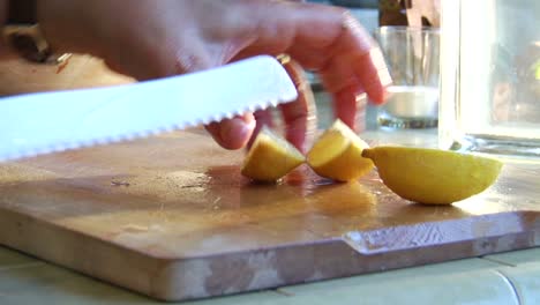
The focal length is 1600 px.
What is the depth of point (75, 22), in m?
1.05
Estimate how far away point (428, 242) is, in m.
0.90
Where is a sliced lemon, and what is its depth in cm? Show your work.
Location: (433, 173)
Opposite edges: (362, 154), (495, 179)
Size in the image = sqrt((495 - 362)**2 + (179 - 154)**2) = 135 px
Physical size ~ 8.1 cm
Depth = focal length * physical size / size in the image = 1600 * 8.1 / 135 = 96.0 cm
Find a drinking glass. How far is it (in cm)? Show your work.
Location: (410, 76)
Opposite edges: (410, 27), (411, 127)
Size in the image = sqrt((411 - 410)**2 + (127 - 27)**2) = 100 px
Physical size ~ 9.2 cm
Depth = focal length * physical size / size in the image = 1600 * 9.2 / 100 = 147.2 cm
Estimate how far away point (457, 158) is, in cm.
95.4
